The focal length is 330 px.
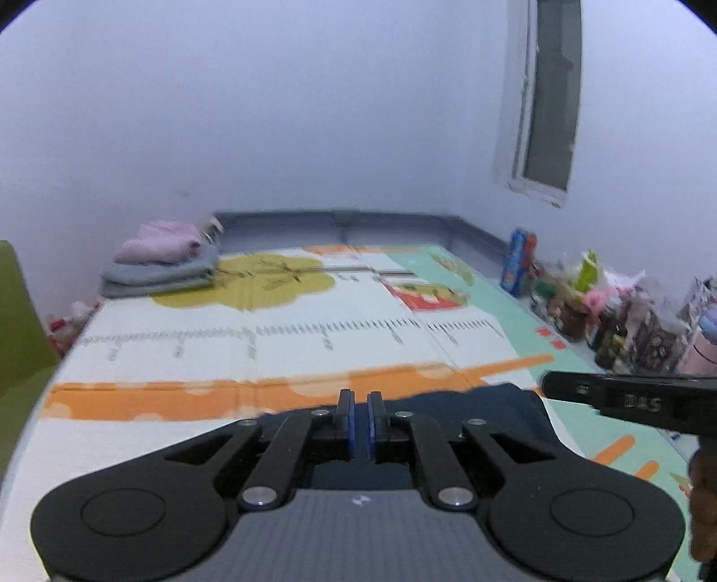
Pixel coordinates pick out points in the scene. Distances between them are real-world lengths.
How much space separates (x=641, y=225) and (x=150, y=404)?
159.6 cm

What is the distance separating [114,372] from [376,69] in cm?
197.4

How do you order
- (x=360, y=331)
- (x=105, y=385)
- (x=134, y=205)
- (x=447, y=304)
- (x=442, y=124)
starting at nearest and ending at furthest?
(x=105, y=385) < (x=360, y=331) < (x=447, y=304) < (x=134, y=205) < (x=442, y=124)

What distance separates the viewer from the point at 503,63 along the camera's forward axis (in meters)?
1.510

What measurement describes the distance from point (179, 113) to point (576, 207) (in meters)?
2.071

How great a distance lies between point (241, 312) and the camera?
0.553 m

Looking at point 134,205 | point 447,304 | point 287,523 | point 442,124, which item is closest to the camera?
point 287,523

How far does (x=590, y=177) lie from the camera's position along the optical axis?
117.9 cm

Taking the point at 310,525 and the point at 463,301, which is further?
the point at 463,301

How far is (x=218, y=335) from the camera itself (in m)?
0.486

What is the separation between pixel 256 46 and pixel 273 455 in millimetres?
2014

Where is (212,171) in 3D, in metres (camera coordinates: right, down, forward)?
(-0.811, -0.783, 1.604)

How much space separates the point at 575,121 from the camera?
123.1 centimetres

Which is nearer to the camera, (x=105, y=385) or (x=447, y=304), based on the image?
(x=105, y=385)

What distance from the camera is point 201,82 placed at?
1325 mm

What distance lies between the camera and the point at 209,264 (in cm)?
61.9

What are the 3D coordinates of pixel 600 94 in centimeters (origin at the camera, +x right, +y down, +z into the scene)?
(114.5, -104.0, 101.4)

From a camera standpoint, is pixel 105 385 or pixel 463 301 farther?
pixel 463 301

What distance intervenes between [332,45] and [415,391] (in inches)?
75.77

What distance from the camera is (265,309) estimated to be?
1.885ft

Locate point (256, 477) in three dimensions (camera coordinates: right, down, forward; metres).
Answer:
(-0.022, 0.035, 0.063)

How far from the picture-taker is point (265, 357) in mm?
455

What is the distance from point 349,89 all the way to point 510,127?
0.964 m
